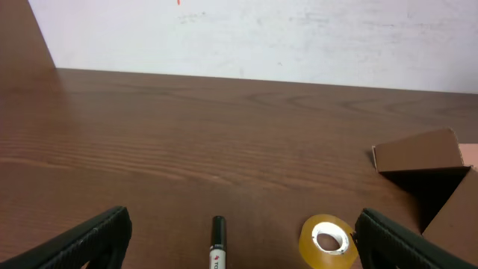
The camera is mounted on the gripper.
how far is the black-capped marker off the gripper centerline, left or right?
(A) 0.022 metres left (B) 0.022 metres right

A

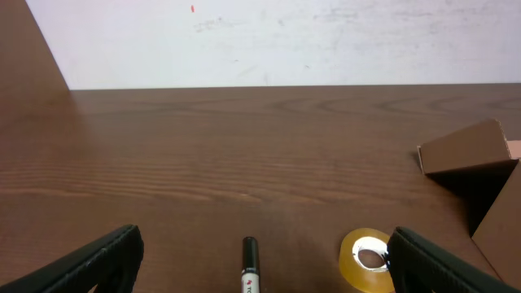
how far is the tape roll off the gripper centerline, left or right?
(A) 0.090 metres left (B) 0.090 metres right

B

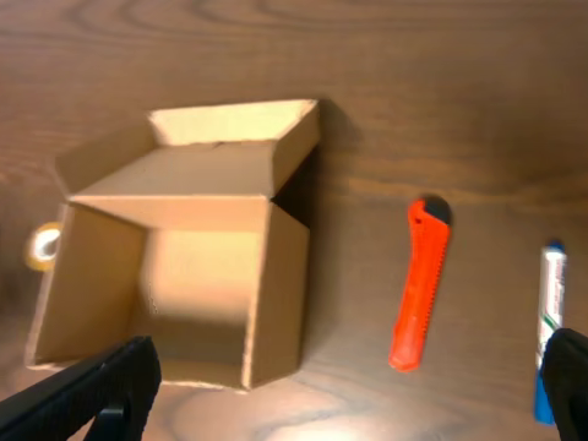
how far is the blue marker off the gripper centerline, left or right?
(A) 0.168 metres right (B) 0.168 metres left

A

